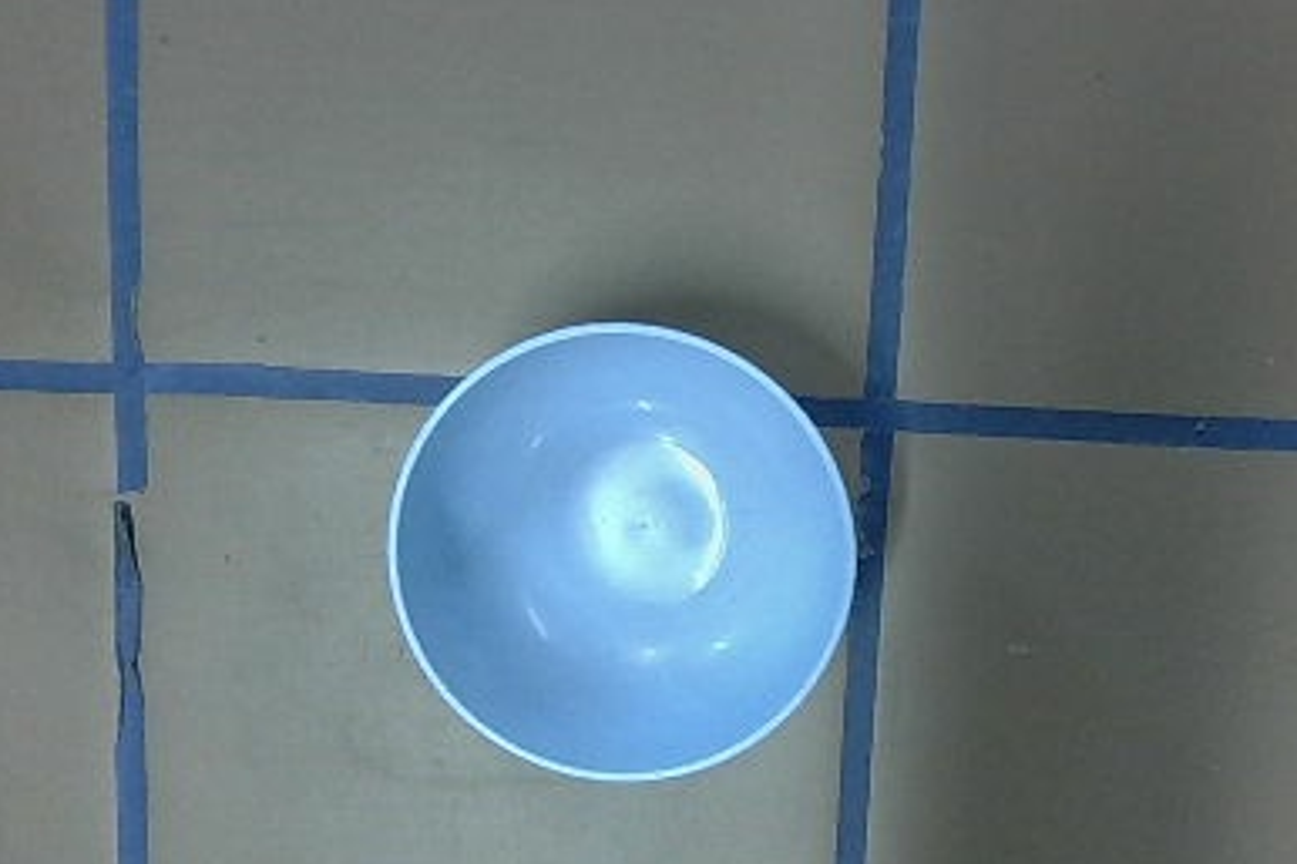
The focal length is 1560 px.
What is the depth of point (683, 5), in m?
0.48
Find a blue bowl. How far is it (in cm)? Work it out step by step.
Pixel: (623, 542)
Edges: (457, 389), (785, 717)
Apparent size = sqrt((785 - 457)**2 + (717 - 389)**2) = 464 px
Real size ~ 13.3 cm
Depth = focal length * real size / apparent size = 1560 * 13.3 / 464 = 44.7 cm
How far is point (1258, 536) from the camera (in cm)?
49.9
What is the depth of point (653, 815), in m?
0.52
